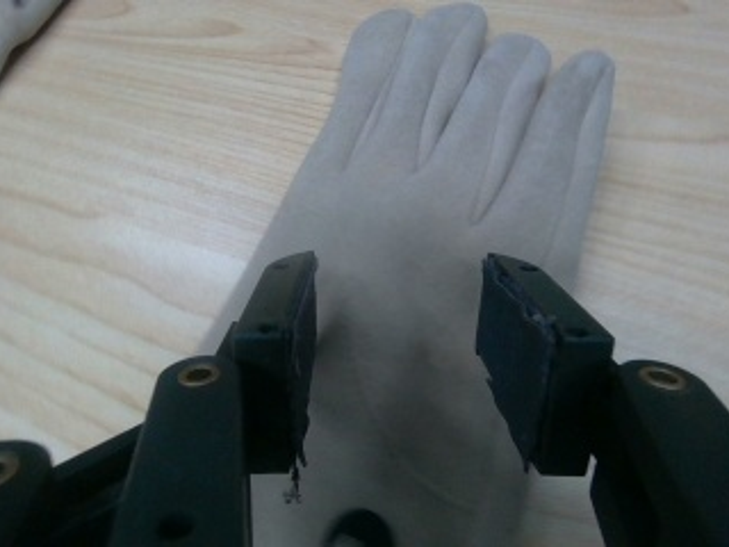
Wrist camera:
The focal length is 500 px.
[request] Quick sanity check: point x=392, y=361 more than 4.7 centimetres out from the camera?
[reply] Yes.
